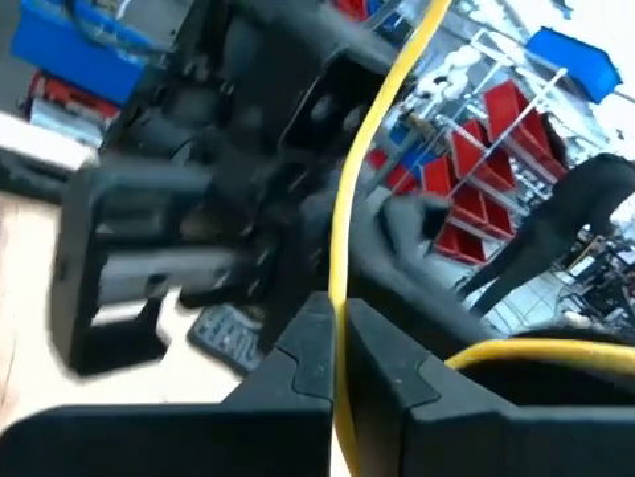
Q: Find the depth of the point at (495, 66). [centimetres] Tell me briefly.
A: The estimated depth of the point at (495, 66) from the camera is 312.8 centimetres.
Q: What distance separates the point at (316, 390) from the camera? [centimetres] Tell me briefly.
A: The camera is separated from the point at (316, 390) by 6.2 centimetres.
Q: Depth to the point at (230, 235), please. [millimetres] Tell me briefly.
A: Relative to the camera, the point at (230, 235) sits at a depth of 142 millimetres.
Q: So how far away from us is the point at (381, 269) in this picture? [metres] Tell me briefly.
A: The camera sees the point at (381, 269) at a depth of 0.130 metres.
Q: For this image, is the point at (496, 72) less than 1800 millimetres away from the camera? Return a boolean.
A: false
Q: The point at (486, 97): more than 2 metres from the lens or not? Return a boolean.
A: true
